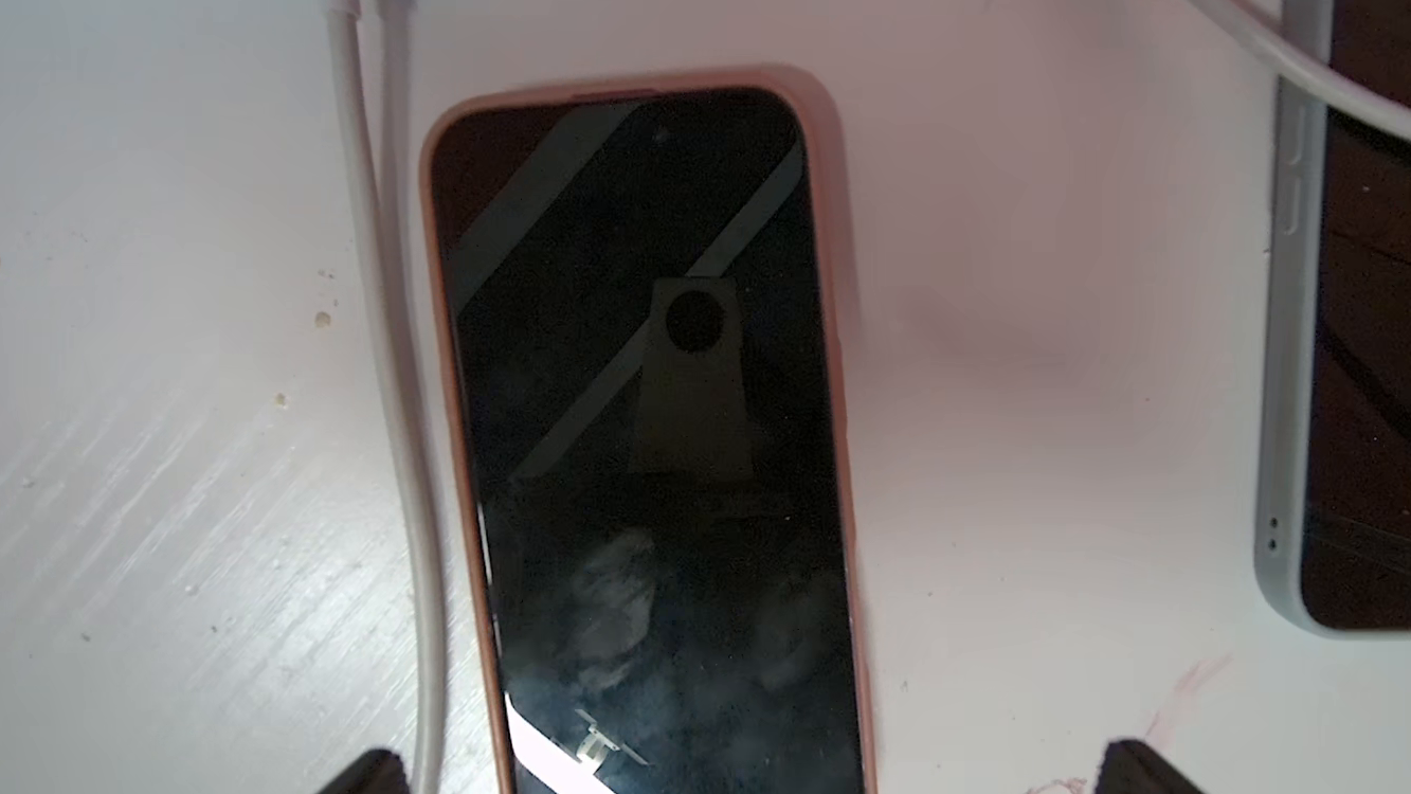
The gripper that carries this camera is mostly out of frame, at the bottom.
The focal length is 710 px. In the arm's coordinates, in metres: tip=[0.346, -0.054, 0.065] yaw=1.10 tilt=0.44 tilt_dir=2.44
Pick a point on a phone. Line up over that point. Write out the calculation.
Phone: pixel (623, 209)
Where the gripper would land: (729, 641)
Error right in the image ≈ -0.020 m
Error up in the image ≈ 0.077 m
Image right, in the arm's axes = (cos(yaw), sin(yaw)) = (cos(1.10), sin(1.10)) = (0.454, 0.891)
Image up, in the arm's axes = (-sin(yaw), cos(yaw)) = (-0.891, 0.454)
Move = error right · image right + error up · image up = -0.020 · (0.454, 0.891) + 0.077 · (-0.891, 0.454) = (-0.078, 0.017) m
Goal = tip + move = (0.346, -0.054) + (-0.078, 0.017) = (0.268, -0.037) m
Distance to move = √((-0.078)² + 0.017²) = 0.080 m
Lined up to begin with (within 0.02 m)? 0.080 ≥ 0.02, so no
